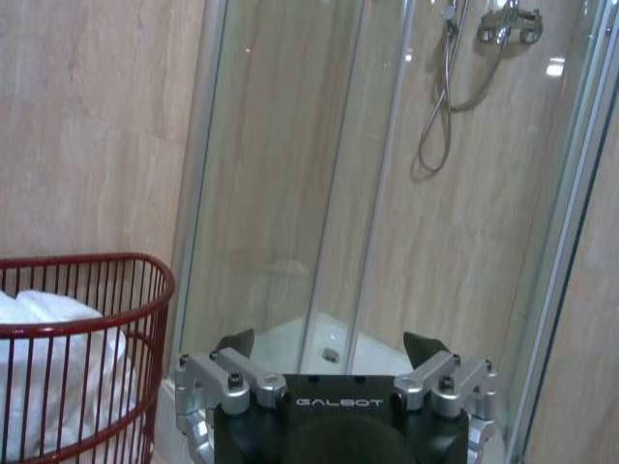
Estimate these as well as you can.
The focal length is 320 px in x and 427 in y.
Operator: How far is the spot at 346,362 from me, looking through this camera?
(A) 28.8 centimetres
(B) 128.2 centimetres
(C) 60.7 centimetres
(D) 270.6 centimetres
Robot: (C) 60.7 centimetres
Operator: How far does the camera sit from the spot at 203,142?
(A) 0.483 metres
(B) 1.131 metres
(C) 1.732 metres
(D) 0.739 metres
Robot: (D) 0.739 metres
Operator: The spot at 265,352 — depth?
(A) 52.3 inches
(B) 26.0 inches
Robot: (B) 26.0 inches
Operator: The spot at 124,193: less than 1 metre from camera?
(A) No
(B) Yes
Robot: (B) Yes
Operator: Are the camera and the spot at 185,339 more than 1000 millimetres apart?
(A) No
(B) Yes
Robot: (A) No
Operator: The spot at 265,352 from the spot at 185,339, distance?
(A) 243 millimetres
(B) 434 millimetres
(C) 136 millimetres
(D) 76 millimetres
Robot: (A) 243 millimetres
